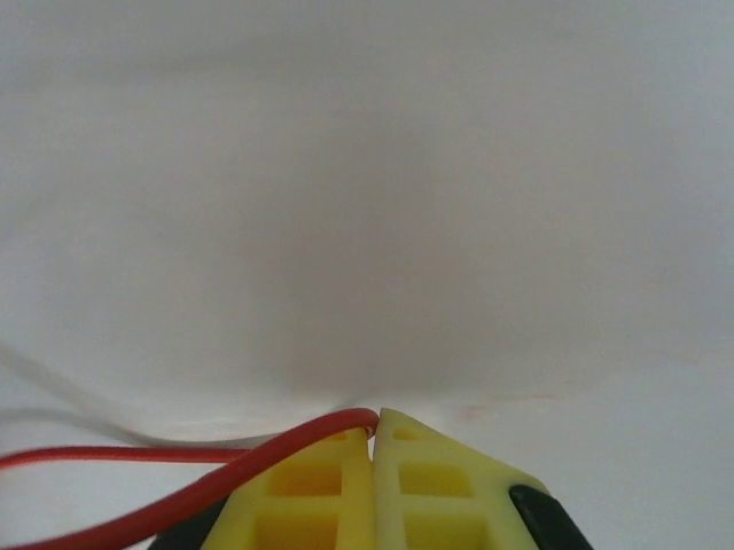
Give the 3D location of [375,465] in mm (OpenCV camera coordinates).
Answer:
(2, 30, 70)

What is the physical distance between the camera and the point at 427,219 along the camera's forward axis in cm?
9.8

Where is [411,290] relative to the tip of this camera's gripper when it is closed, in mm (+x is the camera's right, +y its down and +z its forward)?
(9, -30, 8)

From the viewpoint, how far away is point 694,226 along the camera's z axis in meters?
0.099

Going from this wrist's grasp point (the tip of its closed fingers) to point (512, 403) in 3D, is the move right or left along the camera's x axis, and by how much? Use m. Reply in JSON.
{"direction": "right", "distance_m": 0.034}

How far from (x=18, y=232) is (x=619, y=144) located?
131mm

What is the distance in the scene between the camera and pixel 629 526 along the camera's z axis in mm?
117

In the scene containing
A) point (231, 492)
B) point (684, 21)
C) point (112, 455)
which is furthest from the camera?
point (112, 455)

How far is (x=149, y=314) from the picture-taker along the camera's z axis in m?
0.103

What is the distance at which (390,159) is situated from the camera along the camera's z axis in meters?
0.095

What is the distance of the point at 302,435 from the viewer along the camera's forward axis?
0.081 m

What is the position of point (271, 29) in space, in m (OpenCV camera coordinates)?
(-0.019, -0.049, 0.089)

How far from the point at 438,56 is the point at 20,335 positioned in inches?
4.42

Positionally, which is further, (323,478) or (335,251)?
(335,251)

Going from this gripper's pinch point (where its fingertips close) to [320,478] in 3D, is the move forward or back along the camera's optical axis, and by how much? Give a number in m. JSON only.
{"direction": "back", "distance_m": 0.021}

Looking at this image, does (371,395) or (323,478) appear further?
(371,395)

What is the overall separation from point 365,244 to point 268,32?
0.154 feet

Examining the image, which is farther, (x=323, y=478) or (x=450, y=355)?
(x=450, y=355)

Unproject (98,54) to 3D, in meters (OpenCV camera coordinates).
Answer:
(-0.054, -0.045, 0.090)

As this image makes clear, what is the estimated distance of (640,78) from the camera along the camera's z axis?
9.1 centimetres

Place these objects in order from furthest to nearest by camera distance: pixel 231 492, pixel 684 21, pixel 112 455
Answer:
pixel 112 455 → pixel 684 21 → pixel 231 492

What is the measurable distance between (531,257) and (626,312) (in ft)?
0.088

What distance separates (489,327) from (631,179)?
0.044m

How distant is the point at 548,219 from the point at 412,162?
0.032 meters

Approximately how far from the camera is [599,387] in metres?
0.108

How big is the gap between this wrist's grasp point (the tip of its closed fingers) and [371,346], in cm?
2.0

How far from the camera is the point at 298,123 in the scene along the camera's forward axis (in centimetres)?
9.3
